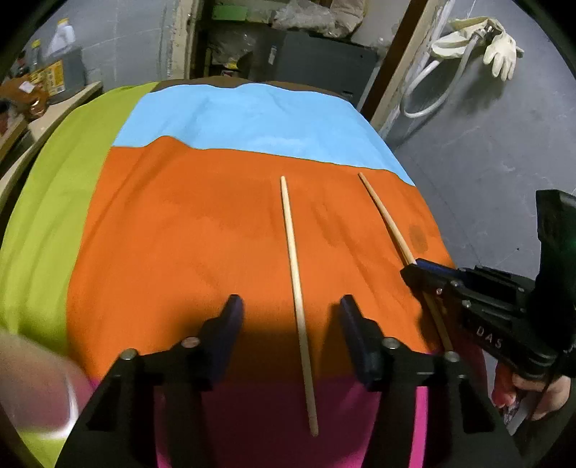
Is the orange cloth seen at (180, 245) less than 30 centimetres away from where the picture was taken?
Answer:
yes
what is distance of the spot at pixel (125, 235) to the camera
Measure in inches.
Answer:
approximately 4.7 inches
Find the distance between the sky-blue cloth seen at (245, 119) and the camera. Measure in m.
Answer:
approximately 0.215 metres
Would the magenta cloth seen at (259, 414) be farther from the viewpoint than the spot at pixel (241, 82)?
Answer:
no
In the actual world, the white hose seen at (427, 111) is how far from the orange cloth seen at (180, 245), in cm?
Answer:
approximately 82.2 centimetres
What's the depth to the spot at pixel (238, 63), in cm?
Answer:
approximately 109.8 centimetres
